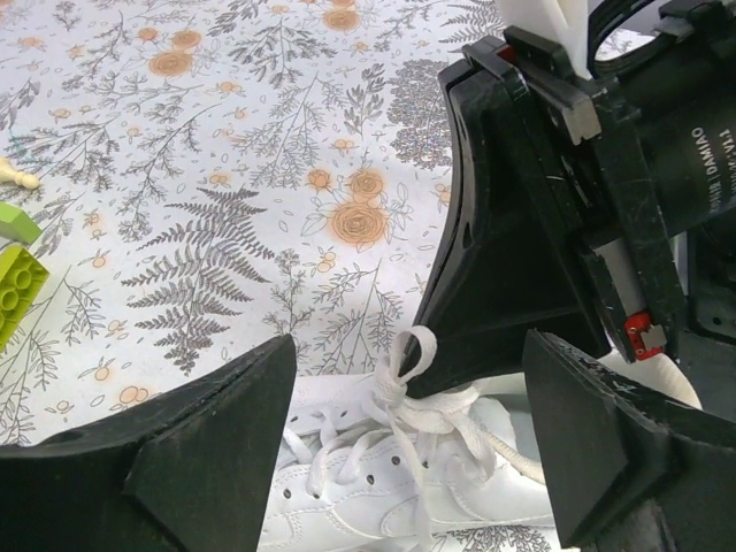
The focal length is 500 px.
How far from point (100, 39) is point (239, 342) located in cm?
37.6

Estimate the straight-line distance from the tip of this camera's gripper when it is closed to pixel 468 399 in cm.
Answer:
6.2

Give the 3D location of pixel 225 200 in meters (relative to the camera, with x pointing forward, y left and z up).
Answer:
(0.405, 0.111, 0.060)

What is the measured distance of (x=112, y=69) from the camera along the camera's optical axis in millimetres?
492

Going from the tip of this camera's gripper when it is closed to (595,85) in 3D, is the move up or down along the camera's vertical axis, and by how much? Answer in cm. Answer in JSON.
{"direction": "up", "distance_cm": 6.2}

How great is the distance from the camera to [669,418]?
0.08 metres

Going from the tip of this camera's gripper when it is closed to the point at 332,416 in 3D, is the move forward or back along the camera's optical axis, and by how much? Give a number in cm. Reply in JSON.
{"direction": "forward", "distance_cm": 8.2}

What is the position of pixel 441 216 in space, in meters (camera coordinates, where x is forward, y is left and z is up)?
(0.397, -0.060, 0.048)

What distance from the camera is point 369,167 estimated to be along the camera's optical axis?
1.398 ft

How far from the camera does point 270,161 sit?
42.8 cm

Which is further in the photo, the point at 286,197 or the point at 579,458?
the point at 286,197

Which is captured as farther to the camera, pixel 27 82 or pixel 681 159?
pixel 27 82

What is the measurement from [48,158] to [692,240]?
52.6 centimetres

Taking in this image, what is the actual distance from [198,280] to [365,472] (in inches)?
8.34

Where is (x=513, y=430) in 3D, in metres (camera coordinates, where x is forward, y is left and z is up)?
(0.239, -0.073, -0.077)

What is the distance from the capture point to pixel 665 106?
0.12m

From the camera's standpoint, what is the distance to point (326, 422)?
0.744 ft

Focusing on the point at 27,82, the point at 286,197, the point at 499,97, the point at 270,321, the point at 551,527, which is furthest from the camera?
the point at 27,82

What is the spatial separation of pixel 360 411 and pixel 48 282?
26.5 centimetres

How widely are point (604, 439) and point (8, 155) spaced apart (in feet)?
1.63

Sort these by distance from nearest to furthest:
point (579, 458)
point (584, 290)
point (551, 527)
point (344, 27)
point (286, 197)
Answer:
1. point (579, 458)
2. point (584, 290)
3. point (551, 527)
4. point (286, 197)
5. point (344, 27)

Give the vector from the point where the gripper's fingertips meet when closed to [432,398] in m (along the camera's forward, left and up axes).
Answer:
(0.046, -0.014, -0.028)

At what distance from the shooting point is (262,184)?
0.41 metres

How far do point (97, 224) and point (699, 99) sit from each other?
1.302 feet

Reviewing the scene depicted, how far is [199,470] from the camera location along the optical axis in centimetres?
8.7

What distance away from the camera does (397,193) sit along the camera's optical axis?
16.15 inches
